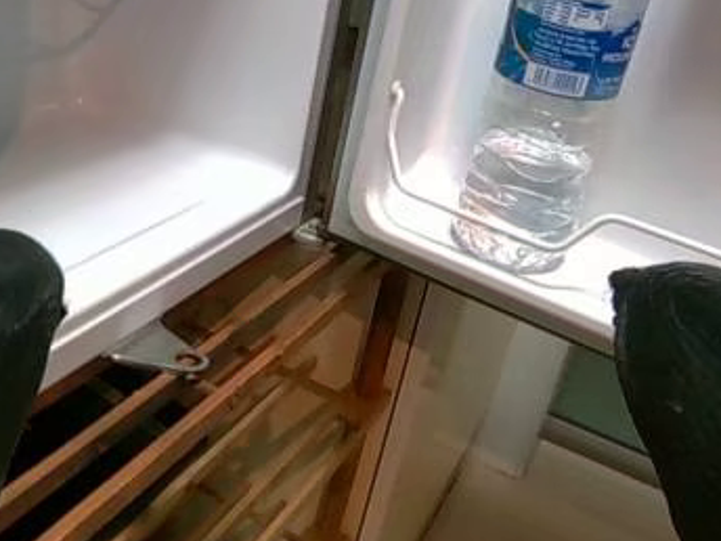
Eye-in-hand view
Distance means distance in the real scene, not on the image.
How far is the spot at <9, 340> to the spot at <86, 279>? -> about 356 millimetres
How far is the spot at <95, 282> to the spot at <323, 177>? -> about 192 millimetres
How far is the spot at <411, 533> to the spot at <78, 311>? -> about 724 millimetres
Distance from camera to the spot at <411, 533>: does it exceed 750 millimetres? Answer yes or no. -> yes
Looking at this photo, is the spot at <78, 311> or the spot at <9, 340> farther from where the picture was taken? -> the spot at <78, 311>
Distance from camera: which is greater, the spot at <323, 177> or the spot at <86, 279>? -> the spot at <323, 177>
